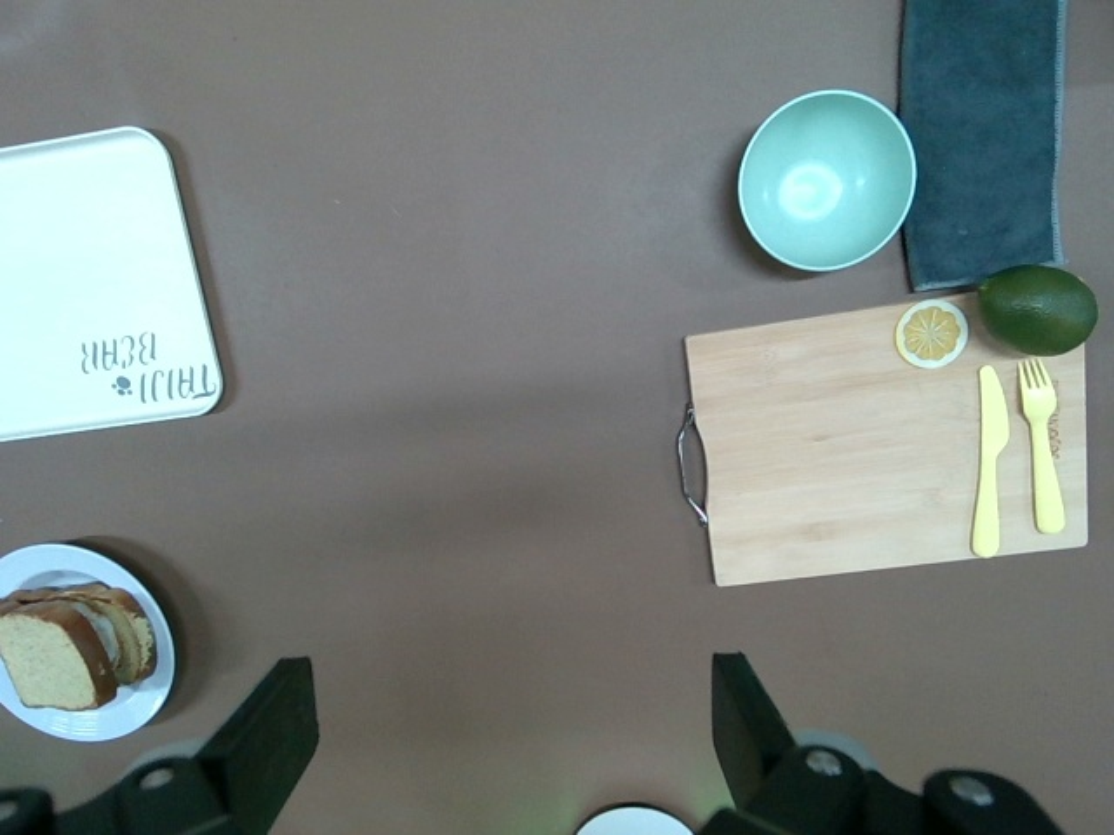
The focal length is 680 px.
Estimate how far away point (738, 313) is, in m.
0.59
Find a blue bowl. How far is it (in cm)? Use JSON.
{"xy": [829, 166], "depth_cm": 55.0}
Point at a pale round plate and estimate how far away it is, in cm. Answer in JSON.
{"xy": [37, 566], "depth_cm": 67.1}
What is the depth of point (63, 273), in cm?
63.3
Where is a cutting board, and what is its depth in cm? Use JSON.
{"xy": [841, 447], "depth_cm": 59.5}
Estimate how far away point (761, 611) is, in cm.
63.9
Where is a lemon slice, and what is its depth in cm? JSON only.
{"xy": [930, 334], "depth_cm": 56.8}
